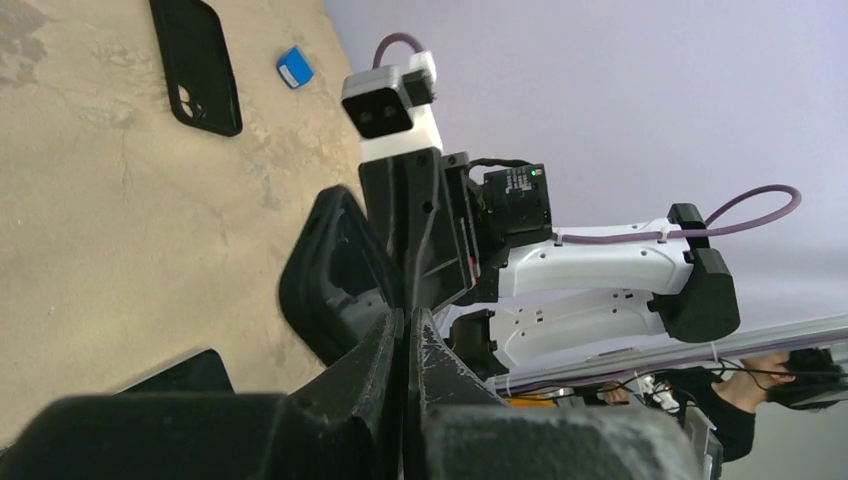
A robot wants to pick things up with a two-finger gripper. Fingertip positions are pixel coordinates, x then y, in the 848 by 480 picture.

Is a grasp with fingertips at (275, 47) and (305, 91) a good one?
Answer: Yes

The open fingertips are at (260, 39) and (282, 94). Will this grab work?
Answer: No

